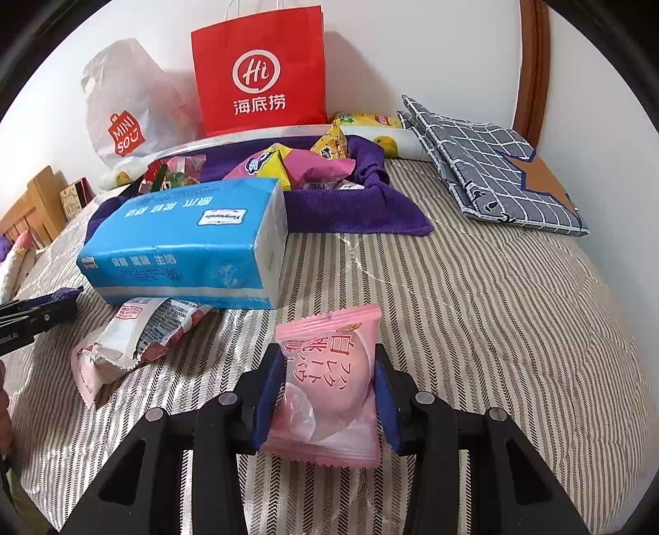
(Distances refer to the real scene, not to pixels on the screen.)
A straight line from pixel [335, 471] to pixel [347, 199] would be 185 millimetres long.
A straight line from pixel [211, 288] to pixel [375, 502] would be 145 millimetres long.
A straight line from pixel [316, 421] to pixel [214, 285] would be 94 millimetres long.
Pixel [335, 471] sits 95 millimetres from the camera.
